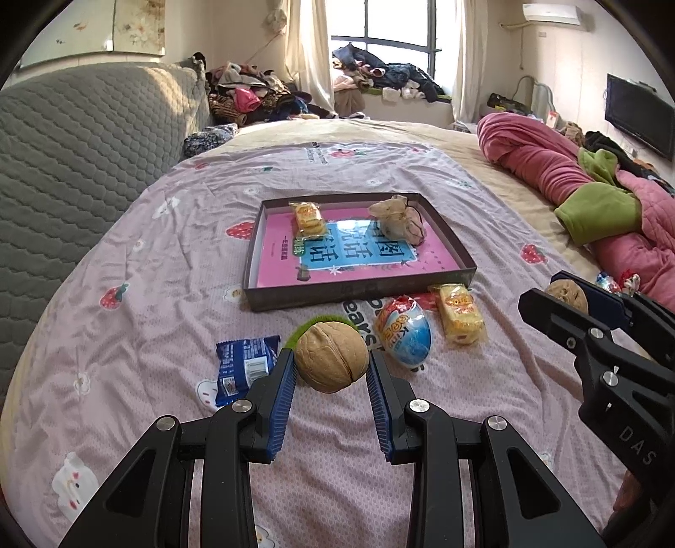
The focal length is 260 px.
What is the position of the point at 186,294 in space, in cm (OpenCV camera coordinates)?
(-19.9, 0.7, 31.3)

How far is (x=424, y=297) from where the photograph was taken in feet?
1.03

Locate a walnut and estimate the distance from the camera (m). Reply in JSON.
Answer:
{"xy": [331, 356], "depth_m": 0.103}

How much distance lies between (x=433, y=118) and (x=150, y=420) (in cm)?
322.8

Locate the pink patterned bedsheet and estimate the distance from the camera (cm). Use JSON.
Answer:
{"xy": [148, 295], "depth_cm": 30.5}

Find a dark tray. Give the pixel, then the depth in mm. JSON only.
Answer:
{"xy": [295, 295], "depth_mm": 302}

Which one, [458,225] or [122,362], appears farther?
[458,225]

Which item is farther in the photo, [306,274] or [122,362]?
[306,274]

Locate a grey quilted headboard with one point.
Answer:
[76,148]

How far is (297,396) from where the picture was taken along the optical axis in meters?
0.22

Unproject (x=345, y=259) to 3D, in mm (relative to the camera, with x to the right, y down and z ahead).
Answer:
(17, -41, 366)

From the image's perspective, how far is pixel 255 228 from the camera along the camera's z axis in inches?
15.04

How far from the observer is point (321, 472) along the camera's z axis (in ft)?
0.55

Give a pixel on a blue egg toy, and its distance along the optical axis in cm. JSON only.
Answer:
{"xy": [407, 331], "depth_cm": 21.9}

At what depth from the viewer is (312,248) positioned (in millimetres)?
387

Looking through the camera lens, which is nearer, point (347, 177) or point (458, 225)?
point (458, 225)

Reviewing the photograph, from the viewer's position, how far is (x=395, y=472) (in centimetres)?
16.4

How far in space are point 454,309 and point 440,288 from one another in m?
0.04

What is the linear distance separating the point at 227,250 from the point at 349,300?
215 millimetres

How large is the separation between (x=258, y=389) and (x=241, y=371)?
0.475 ft

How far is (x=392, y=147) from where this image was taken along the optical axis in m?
0.80

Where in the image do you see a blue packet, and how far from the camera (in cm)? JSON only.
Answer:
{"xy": [245, 365], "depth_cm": 22.3}

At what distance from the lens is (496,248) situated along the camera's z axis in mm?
379
